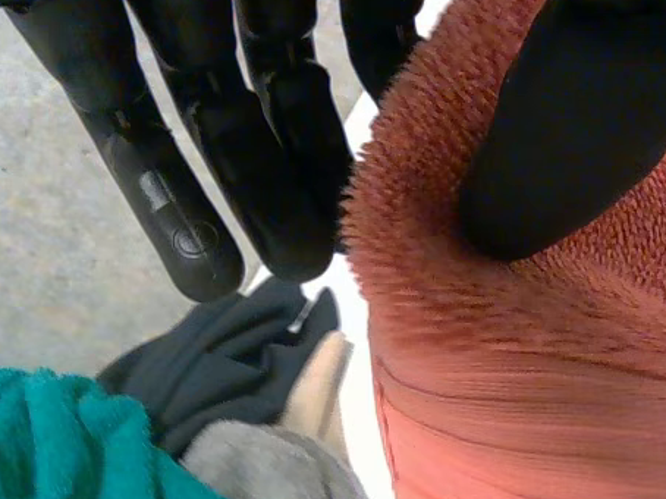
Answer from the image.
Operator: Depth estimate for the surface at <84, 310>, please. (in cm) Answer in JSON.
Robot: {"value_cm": 58.2}
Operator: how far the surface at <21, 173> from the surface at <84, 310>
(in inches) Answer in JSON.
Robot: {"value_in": 5.6}
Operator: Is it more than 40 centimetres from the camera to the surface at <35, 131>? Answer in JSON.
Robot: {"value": true}
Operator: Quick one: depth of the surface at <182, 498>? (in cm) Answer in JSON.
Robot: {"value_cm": 29.2}
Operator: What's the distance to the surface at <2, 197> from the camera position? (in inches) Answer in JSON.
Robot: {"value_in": 21.5}
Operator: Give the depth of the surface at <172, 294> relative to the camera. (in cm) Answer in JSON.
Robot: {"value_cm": 61.7}
